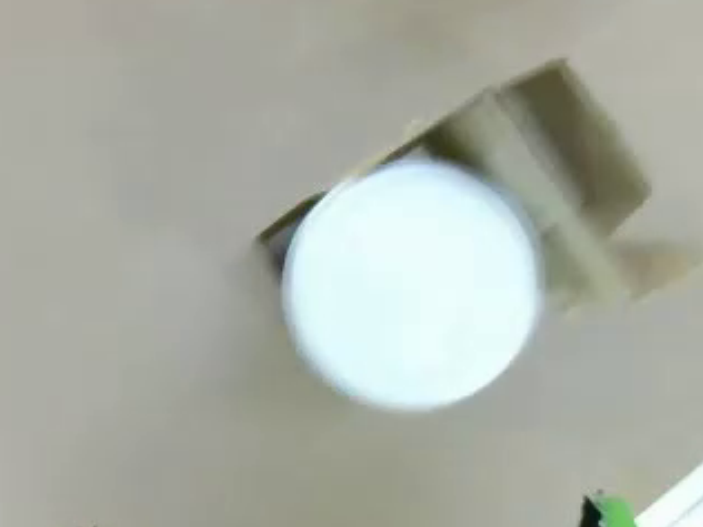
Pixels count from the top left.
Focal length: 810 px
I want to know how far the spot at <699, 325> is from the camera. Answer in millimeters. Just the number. 479
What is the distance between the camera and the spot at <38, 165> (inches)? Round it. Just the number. 18
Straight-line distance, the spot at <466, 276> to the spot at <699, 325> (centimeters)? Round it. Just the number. 27
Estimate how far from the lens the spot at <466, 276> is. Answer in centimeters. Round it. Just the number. 28
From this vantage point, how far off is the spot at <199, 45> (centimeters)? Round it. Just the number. 45
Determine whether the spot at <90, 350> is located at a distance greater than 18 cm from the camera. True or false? true
